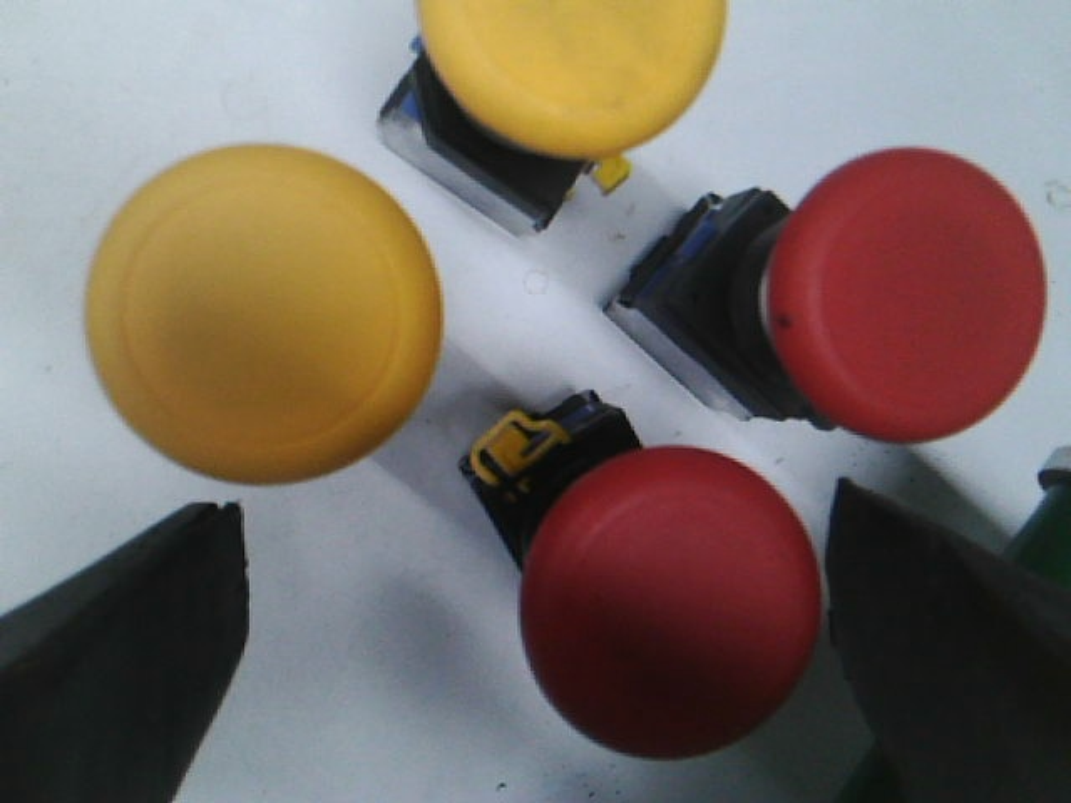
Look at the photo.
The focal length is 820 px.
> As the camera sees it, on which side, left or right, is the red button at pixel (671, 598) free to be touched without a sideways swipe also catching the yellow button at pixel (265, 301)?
Right
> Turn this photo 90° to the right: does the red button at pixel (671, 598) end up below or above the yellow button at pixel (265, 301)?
Below
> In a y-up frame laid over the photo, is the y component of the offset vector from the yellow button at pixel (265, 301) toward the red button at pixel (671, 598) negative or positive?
Negative
